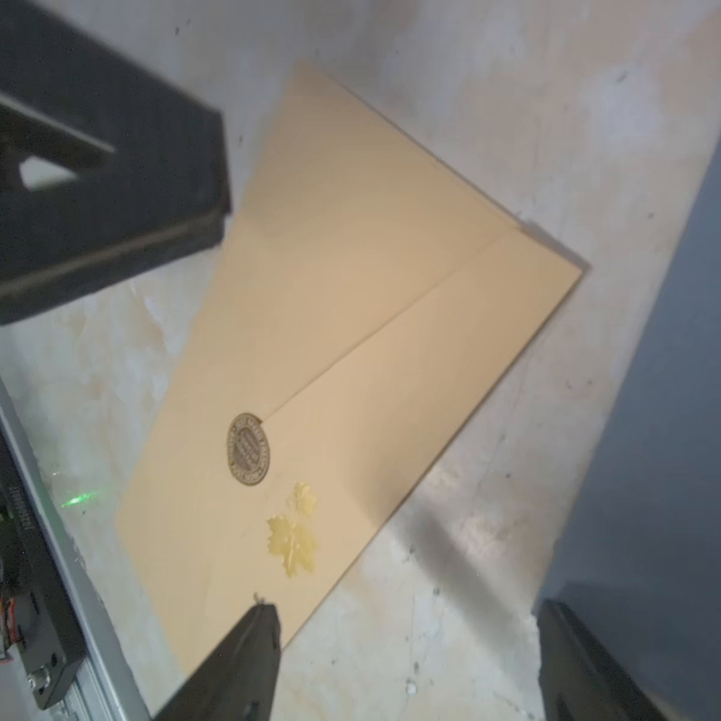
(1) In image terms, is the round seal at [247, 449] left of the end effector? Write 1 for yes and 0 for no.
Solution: 1
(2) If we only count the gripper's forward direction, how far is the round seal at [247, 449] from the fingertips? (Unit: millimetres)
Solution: 61 millimetres or so.
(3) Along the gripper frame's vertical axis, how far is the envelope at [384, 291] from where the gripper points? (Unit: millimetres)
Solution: Move 58 millimetres up.
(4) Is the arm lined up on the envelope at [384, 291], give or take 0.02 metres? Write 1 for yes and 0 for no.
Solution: 0
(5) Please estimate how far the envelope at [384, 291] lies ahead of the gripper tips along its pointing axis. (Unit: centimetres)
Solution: About 5 centimetres, forward only.
